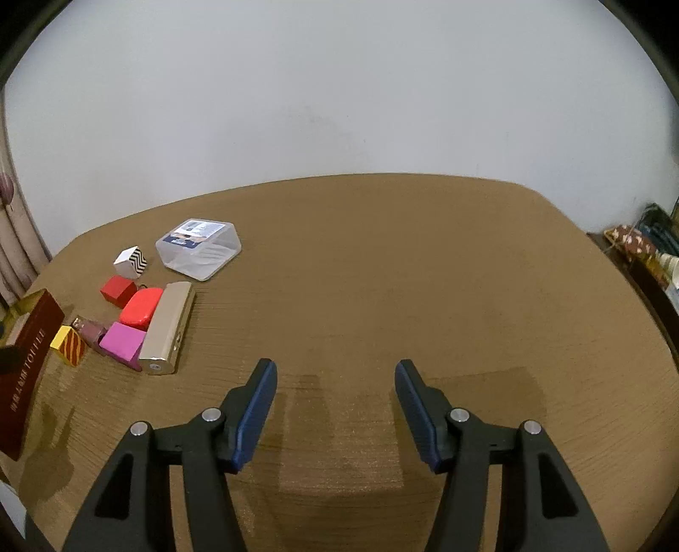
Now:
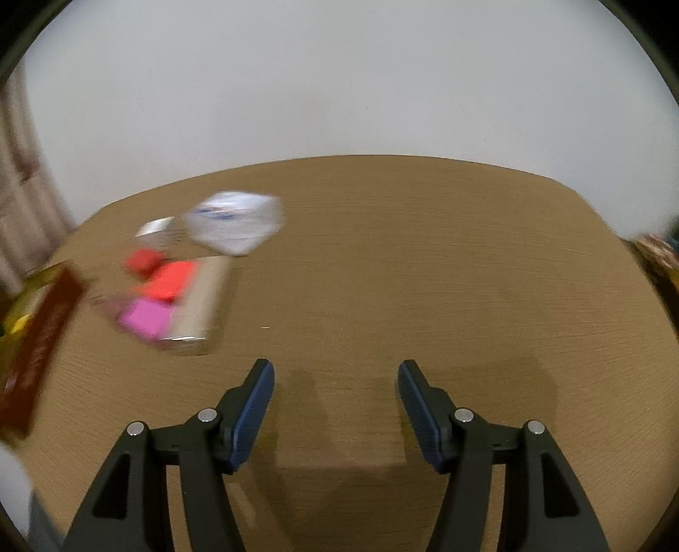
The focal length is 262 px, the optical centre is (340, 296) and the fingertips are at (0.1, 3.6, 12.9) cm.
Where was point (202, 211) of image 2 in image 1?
[172, 238]
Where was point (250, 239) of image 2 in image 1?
[214, 264]
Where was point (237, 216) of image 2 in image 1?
[202, 243]
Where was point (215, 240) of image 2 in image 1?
[183, 265]
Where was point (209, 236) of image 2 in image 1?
[178, 262]
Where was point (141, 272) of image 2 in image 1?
[114, 299]
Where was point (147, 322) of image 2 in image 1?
[123, 344]
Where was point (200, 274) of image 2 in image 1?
[170, 299]
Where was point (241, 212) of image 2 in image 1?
[205, 238]
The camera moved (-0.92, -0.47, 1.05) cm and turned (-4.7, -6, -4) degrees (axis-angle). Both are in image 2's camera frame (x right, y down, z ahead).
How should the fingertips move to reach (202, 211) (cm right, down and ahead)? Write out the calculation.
Same point in image 1: (172, 238)
Lens distortion: too large to triangulate
Depth ≈ 19.7 cm
Right of the camera ≈ -12.0 cm
Down from the camera ≈ -7.4 cm
From the fingertips = (right, down, depth) - fingertips = (-12.0, -7.4, 19.7) - (0.1, 3.6, 12.9) = (-12.1, -11.0, 6.8) cm
Between the fingers? no
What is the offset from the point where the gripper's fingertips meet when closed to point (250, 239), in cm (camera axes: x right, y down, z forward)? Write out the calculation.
Same point in image 1: (214, 264)
Lens distortion: small
With the camera's turn undone = (214, 264) rotated by (4.7, 6, 4) degrees = (248, 236)
Shift in y = 236 - 239 = -3 px, too small to triangulate
Depth ≈ 19.9 cm
Right of the camera ≈ -7.3 cm
Down from the camera ≈ -4.6 cm
From the fingertips = (right, down, depth) - fingertips = (-7.3, -4.6, 19.9) - (0.1, 3.6, 12.9) = (-7.4, -8.2, 7.0) cm
Between the fingers? no
